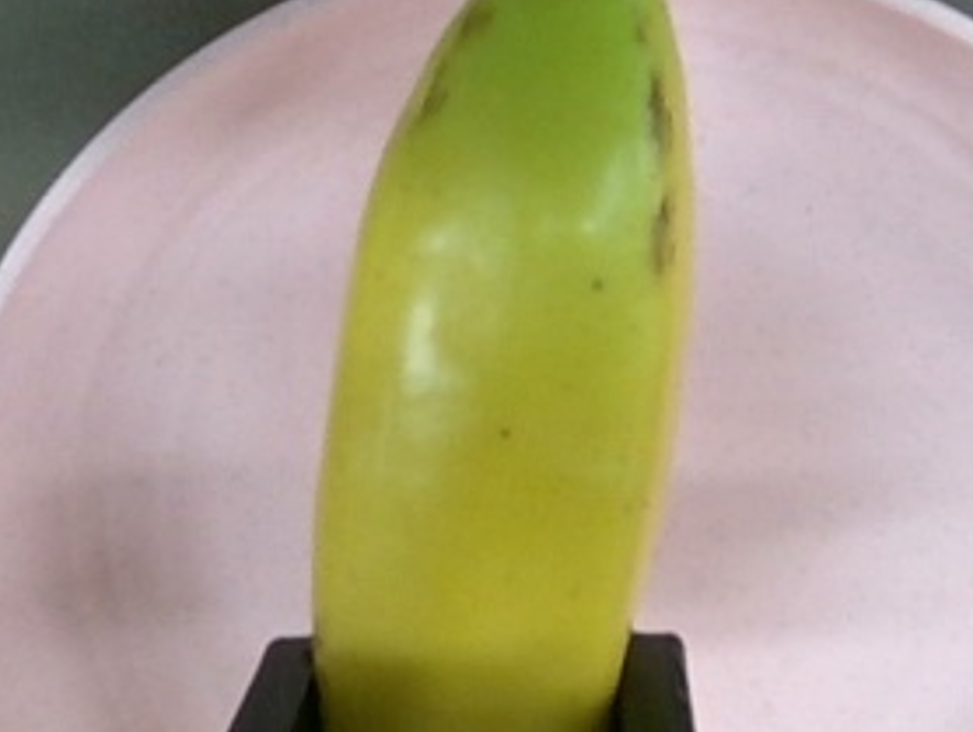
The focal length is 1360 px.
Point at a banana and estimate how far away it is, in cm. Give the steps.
Location: (505, 383)
Edges: (324, 467), (658, 503)
Span in the image = √((658 − 324)² + (503 − 467)²) = 336 px
Real span ≈ 3.3 cm
Distance = focal length × real span ÷ span in the image = 1360 × 3.3 ÷ 336 = 13.4 cm
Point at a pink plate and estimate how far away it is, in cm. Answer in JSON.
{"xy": [943, 422], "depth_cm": 20.4}
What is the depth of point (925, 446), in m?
0.20
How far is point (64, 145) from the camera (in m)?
0.21
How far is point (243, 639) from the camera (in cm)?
21.7
